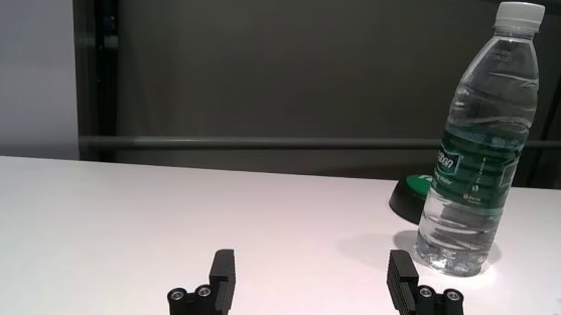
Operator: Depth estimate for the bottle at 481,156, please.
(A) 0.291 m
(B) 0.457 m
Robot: A
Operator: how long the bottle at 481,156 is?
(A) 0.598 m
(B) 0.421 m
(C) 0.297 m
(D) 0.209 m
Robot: D
